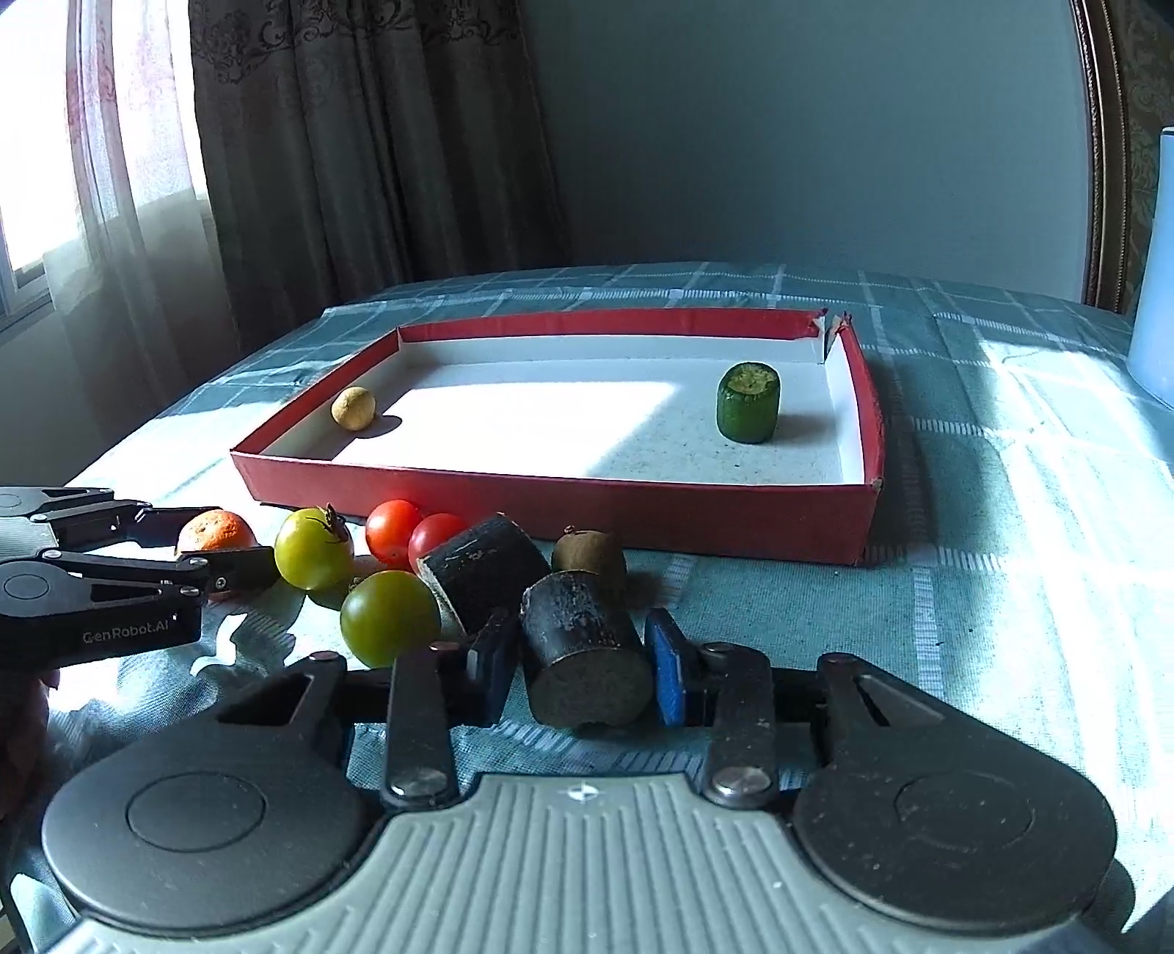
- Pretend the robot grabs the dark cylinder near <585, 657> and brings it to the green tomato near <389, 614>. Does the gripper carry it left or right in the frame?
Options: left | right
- left
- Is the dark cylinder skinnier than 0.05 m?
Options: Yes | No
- Yes
